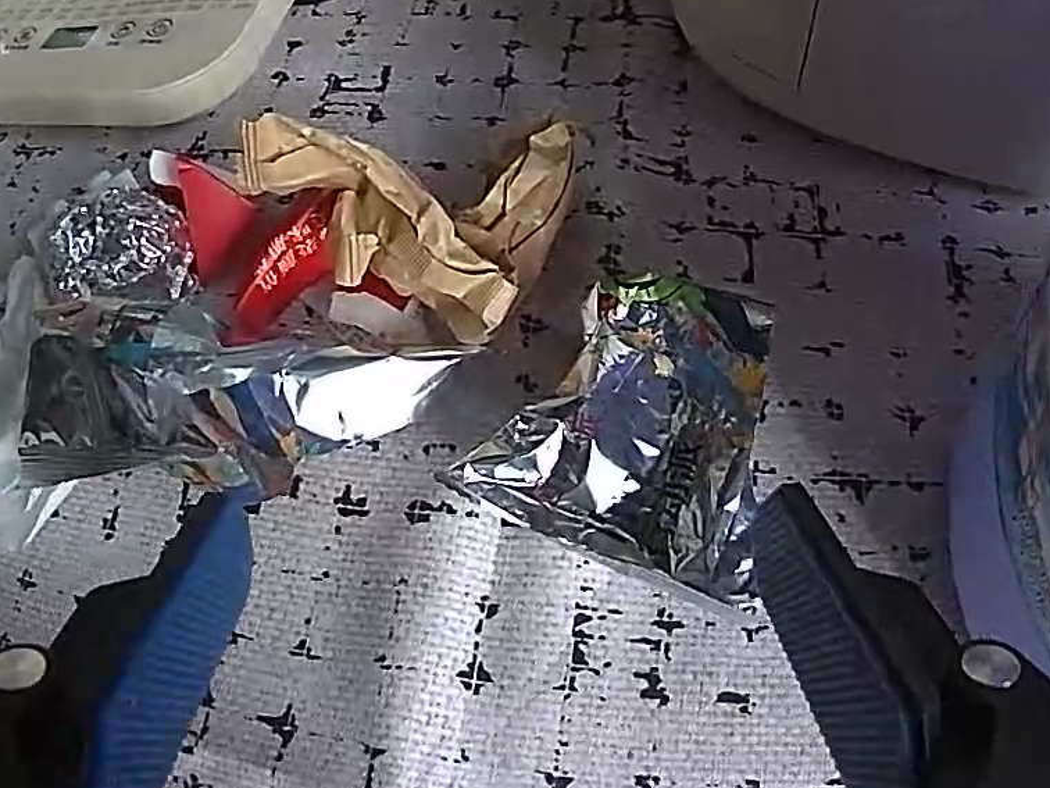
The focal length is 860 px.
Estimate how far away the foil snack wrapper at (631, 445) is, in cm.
20.5
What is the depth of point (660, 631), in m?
0.19
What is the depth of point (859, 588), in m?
0.08
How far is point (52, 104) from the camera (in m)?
0.29
